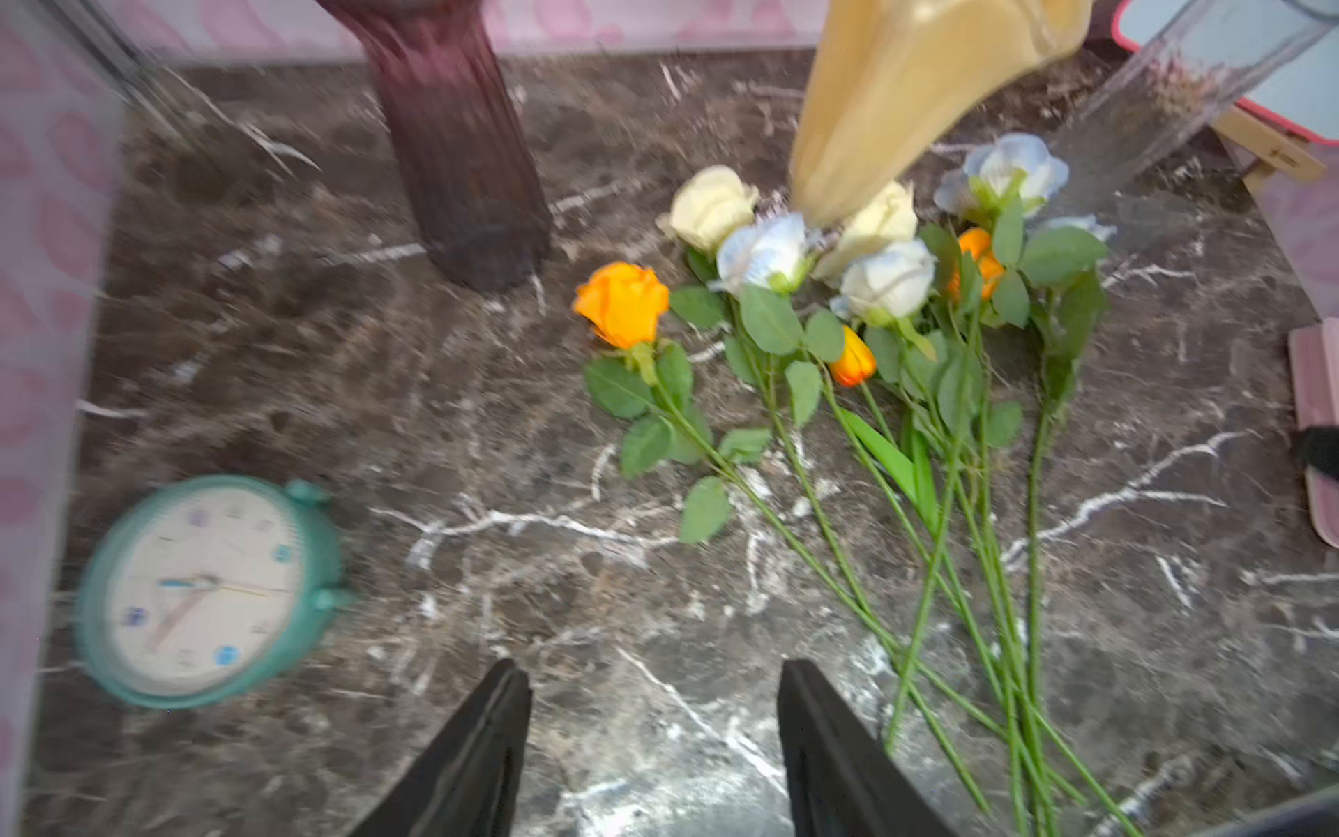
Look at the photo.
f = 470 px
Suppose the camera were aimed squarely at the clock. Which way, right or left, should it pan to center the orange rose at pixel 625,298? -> right
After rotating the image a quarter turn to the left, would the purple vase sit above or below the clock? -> above
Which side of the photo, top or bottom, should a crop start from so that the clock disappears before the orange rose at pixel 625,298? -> bottom
